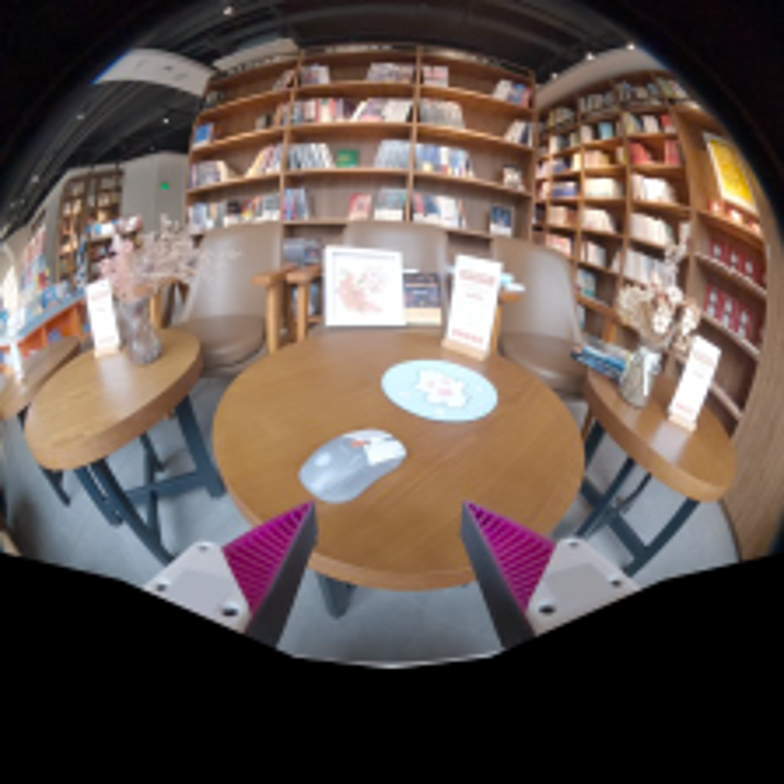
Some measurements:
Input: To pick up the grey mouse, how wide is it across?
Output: 6.2 centimeters
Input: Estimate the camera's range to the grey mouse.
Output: 30.1 centimeters
